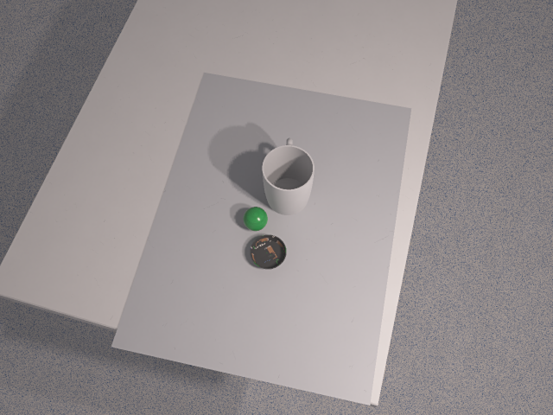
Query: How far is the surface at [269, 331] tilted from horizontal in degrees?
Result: approximately 0 degrees
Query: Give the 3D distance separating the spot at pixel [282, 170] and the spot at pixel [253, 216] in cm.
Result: approximately 10.2 centimetres
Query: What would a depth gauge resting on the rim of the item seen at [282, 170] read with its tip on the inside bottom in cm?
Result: approximately 9.7 centimetres
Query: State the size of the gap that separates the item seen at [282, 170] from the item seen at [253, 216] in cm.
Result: approximately 1.5 centimetres
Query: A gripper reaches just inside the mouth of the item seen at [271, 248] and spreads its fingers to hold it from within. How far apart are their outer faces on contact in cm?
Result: approximately 5.6 centimetres
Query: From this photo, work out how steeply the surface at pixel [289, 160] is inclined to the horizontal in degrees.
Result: approximately 88 degrees
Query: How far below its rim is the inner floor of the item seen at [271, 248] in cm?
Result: approximately 1.2 centimetres
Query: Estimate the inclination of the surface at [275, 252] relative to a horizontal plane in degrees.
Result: approximately 0 degrees
